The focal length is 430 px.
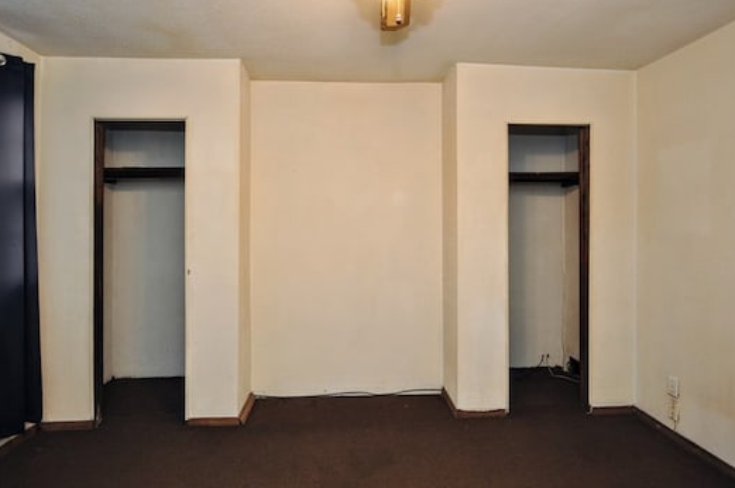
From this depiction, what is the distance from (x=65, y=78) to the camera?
265cm

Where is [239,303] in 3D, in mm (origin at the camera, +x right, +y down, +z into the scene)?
(-848, 390, 2848)

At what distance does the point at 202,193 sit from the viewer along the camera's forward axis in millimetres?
2758

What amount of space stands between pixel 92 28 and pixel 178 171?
1.00 m

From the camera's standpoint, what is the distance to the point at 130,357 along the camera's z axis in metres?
3.48

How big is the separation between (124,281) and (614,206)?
12.1ft

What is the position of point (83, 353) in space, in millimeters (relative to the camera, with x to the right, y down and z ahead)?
(-1810, 693, 2747)

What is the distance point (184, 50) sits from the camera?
256 cm

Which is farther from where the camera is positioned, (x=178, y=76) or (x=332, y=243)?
(x=332, y=243)

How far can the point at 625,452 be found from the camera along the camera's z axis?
2578 millimetres

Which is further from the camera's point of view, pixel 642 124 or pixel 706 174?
pixel 642 124

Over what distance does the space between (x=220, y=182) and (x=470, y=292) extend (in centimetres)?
180

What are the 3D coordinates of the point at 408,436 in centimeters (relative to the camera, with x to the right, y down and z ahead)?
(25, 117, 271)

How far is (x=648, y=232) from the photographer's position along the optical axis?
9.46 feet

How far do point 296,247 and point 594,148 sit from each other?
2.20m

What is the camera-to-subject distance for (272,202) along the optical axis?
3.18m

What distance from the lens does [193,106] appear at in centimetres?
274

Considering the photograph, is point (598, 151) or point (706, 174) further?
point (598, 151)

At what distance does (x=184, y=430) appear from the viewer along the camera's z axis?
276 cm

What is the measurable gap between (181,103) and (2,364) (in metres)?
1.81

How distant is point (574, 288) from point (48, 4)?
3.95 metres
